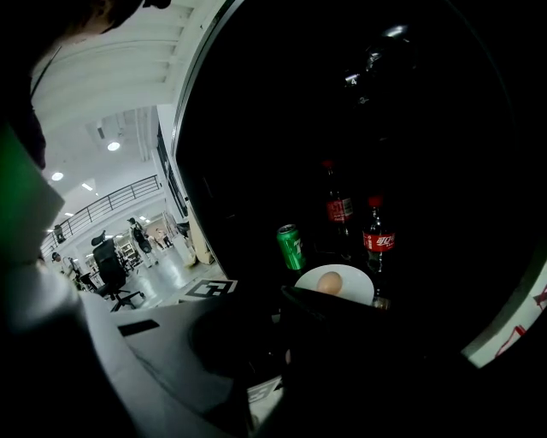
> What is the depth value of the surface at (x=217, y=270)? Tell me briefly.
Close to 138 centimetres.
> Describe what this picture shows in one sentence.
A fisheye view shows a dark area holding a green can, bottles with red caps and a white plate with an egg on it, with a bright room containing an office chair on the left.
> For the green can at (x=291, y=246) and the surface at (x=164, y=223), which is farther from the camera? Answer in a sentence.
My answer is the surface at (x=164, y=223).
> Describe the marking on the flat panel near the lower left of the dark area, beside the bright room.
A black-and-white square pattern
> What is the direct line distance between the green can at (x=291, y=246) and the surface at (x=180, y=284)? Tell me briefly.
About 173 centimetres, straight-line.
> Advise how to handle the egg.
Grip it gently around its sides so the shell doesn't crack.
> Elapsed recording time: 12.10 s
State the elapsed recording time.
12.10 s
